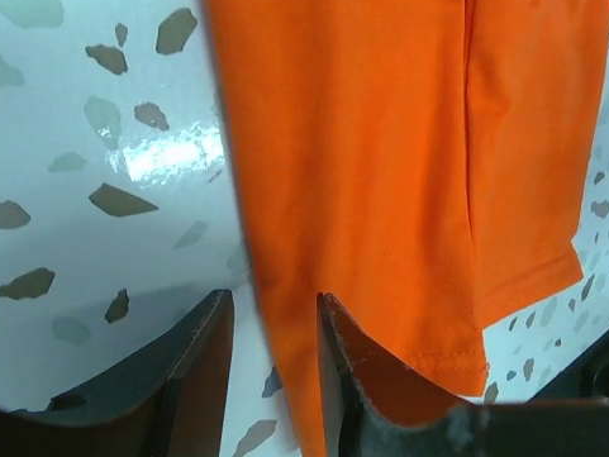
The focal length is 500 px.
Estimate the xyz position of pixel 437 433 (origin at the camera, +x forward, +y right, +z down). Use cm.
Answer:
(3.9, 1.0, 1.6)

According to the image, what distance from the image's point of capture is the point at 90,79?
11.9 cm

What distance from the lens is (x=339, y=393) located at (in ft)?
0.261

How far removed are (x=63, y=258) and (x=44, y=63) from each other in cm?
4.9

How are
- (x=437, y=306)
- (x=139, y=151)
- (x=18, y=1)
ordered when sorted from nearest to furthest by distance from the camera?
(x=18, y=1) < (x=139, y=151) < (x=437, y=306)

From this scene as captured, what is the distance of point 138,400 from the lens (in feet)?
0.230

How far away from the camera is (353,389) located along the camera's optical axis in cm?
7.8

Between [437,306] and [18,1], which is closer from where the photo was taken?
[18,1]

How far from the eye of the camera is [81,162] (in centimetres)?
12.4

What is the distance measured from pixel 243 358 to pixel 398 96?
10.8 cm

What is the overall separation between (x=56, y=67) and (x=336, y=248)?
103 millimetres

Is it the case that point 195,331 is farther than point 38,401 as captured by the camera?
No

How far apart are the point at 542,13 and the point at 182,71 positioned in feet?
0.534

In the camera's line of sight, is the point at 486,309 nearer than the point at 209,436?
No

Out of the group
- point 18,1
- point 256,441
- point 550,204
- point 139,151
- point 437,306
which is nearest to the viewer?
point 18,1

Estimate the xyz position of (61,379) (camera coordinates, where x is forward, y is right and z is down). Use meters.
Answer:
(0.138, -0.068, 0.042)

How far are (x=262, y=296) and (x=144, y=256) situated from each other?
0.044m

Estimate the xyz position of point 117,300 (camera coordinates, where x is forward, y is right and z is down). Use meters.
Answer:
(0.141, -0.054, 0.021)

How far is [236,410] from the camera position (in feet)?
0.595

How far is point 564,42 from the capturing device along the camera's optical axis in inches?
9.04

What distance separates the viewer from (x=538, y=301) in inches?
11.97

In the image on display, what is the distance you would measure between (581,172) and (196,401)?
0.848 ft

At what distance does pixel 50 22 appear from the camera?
110 millimetres
